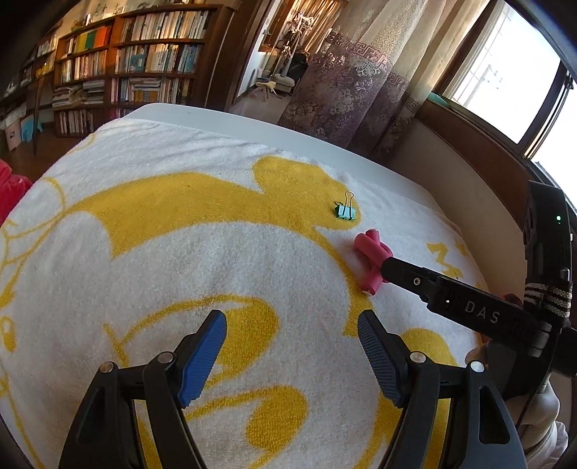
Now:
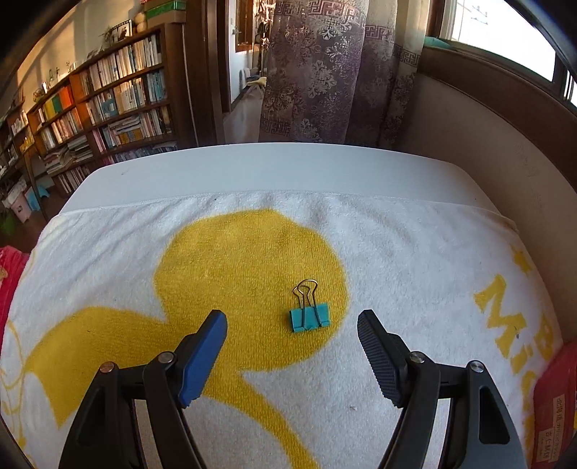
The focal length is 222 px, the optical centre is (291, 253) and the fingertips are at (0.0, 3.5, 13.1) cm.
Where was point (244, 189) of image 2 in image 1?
[296, 152]
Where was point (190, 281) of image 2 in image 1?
[277, 181]
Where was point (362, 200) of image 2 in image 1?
[364, 180]
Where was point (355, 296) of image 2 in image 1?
[363, 215]
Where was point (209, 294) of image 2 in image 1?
[289, 189]
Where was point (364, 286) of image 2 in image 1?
[368, 213]
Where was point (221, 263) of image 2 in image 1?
[295, 179]
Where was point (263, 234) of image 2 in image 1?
[314, 175]
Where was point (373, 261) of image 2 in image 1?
[370, 205]
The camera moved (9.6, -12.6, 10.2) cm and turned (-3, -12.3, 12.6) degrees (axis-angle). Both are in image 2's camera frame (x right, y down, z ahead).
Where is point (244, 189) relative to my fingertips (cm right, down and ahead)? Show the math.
Match in image 1: (296, 152)
Lens distortion: small
With the camera's turn undone = (296, 152) rotated by (3, 12.3, -12.6) degrees = (320, 132)
Parallax in x = 320 - 244 = 76 px
Pixels from centre = 320 - 291 = 29 px
Depth = (focal length · move right - pixels from centre · move ahead) / parallax = (222 · 9.6 - 29 · 10.2) / 76 = (2131.2 - 295.8) / 76 = 1835.4 / 76 = 24.2 cm
Right of the camera ≈ -5.4 cm
Down from the camera ≈ -7.3 cm
Offset = (right, down, depth) - fingertips = (-5.4, -7.3, 24.2) - (0.0, 3.5, 13.1) = (-5.4, -10.8, 11.1) cm
Is that point where the fingertips would close? no
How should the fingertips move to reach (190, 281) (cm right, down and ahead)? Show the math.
Match in image 1: (277, 181)
Lens distortion: small
With the camera's turn undone = (277, 181) rotated by (3, 12.3, -12.6) degrees = (308, 167)
Parallax in x = 308 - 190 = 118 px
Pixels from centre = 308 - 291 = 17 px
Depth = (focal length · move right - pixels from centre · move ahead) / parallax = (222 · 9.6 - 17 · 10.2) / 118 = (2131.2 - 173.4) / 118 = 1957.8 / 118 = 16.6 cm
Right of the camera ≈ -8.2 cm
Down from the camera ≈ 2.3 cm
Offset = (right, down, depth) - fingertips = (-8.2, 2.3, 16.6) - (0.0, 3.5, 13.1) = (-8.2, -1.2, 3.5) cm
Is that point where the fingertips would close? no
